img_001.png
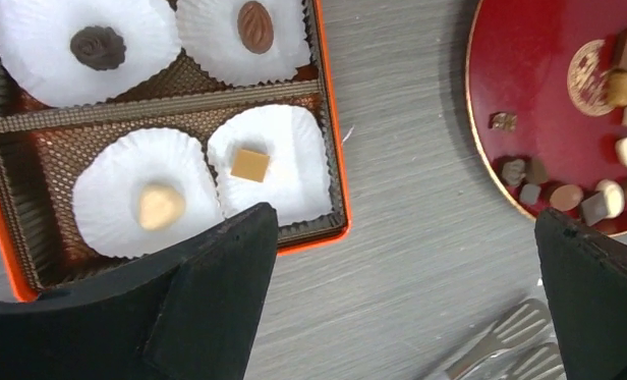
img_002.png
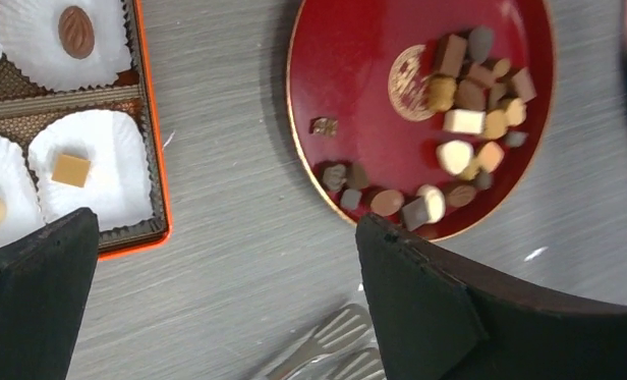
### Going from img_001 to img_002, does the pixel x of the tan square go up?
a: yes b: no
b

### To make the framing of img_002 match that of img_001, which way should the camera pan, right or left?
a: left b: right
a

